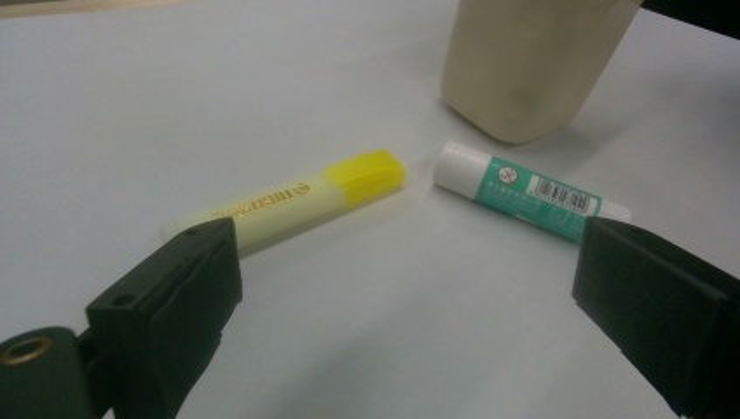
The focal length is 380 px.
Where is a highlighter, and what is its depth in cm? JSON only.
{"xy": [297, 203], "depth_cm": 18.1}
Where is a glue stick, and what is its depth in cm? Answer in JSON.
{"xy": [524, 189], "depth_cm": 19.0}
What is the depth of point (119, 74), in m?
0.265
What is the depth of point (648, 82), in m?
0.345
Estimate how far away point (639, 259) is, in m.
0.073
